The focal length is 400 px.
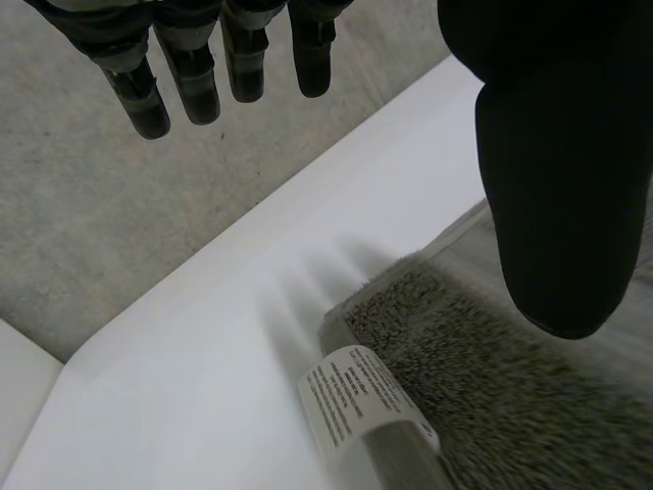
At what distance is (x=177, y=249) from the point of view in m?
0.610

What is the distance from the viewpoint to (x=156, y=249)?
60.2cm

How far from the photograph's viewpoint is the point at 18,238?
55.0 centimetres

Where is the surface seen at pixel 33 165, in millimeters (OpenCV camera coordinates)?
(-394, -111, 531)

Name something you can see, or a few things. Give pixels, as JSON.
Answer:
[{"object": "white printed tag", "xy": [357, 402]}]

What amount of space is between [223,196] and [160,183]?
9.1 centimetres

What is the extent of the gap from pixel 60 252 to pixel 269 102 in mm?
370

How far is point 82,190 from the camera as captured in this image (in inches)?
21.83

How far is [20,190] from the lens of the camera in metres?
0.536

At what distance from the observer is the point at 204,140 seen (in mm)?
578

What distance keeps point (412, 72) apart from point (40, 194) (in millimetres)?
572

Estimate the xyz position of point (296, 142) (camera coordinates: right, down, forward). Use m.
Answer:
(-0.047, -0.162, 0.612)

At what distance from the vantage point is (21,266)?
558 millimetres

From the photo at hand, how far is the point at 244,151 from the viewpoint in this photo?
0.596 m

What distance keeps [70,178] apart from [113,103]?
11.9 cm
